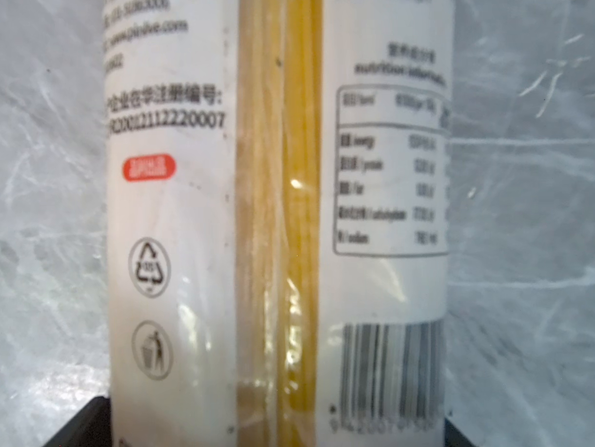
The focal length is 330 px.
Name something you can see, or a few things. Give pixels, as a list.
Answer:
- red-and-clear package [270,194]

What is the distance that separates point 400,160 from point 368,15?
0.088ft

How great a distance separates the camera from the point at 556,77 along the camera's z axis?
103mm

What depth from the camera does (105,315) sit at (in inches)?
3.64

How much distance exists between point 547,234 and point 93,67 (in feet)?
0.460

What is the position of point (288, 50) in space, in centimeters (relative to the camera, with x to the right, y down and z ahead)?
(-0.2, -3.1, 6.4)

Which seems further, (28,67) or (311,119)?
(28,67)

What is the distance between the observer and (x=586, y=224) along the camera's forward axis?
0.105 metres

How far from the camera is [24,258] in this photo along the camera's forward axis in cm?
9.0

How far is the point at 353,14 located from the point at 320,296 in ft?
0.167

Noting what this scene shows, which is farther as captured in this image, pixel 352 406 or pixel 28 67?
pixel 28 67

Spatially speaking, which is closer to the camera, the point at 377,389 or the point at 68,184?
the point at 377,389

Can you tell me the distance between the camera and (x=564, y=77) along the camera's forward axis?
0.103 metres

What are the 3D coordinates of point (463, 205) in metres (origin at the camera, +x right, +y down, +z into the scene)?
(0.048, -0.005, 0.102)

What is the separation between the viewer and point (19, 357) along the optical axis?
0.296ft

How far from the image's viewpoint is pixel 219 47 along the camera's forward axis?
0.062m

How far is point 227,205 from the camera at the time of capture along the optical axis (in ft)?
0.202

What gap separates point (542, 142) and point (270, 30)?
0.086m
